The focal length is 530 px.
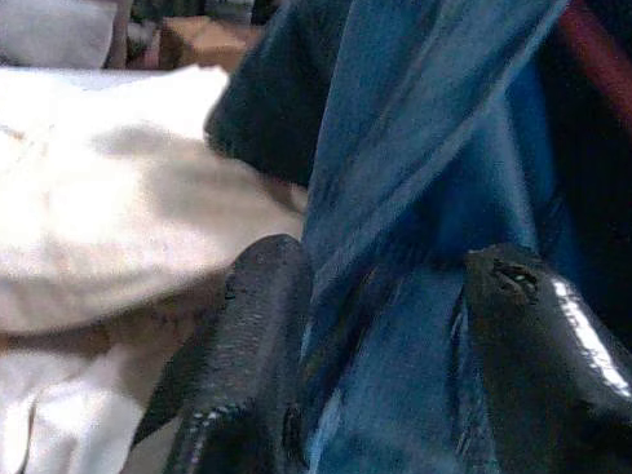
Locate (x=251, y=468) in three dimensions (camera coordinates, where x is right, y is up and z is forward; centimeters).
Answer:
(-0.7, -2.7, 6.2)

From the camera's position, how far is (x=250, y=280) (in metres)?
0.078

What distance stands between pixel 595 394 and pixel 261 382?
0.127 ft

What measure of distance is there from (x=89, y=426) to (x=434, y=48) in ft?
0.672

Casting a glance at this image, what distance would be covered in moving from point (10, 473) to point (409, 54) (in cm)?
21.8

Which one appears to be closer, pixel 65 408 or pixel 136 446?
pixel 136 446

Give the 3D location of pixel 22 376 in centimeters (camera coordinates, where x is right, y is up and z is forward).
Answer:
(-12.6, -6.0, 23.1)

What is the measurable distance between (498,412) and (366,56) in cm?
13.6

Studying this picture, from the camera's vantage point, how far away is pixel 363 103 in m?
0.177

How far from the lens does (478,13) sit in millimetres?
154

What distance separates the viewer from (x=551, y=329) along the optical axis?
6.7 cm

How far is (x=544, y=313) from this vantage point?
70 millimetres

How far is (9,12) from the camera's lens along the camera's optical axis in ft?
3.494

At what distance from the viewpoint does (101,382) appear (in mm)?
242

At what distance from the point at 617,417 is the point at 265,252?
0.056 meters

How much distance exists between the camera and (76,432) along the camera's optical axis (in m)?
0.226

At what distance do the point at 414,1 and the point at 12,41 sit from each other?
1.136 metres

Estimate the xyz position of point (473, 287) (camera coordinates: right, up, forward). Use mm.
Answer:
(27, -9, 89)

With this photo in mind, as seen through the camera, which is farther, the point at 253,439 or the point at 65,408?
the point at 65,408

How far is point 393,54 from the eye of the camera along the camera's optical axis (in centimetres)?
17.5
